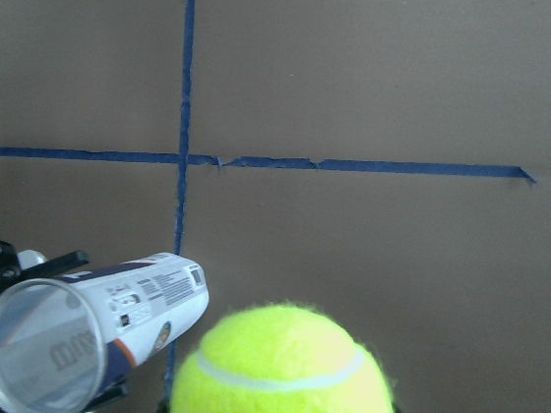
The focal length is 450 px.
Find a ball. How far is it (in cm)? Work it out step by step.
Pixel: (274, 358)
Endpoints: (187, 358), (373, 358)
Apparent size = 373 − 187 = 186 px
Physical size ≈ 6.2 cm
Distance = focal length × physical size ÷ apparent size = 450 × 6.2 ÷ 186 = 15.0 cm
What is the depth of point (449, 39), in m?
0.413
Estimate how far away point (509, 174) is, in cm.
39.6
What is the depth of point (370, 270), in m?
0.415
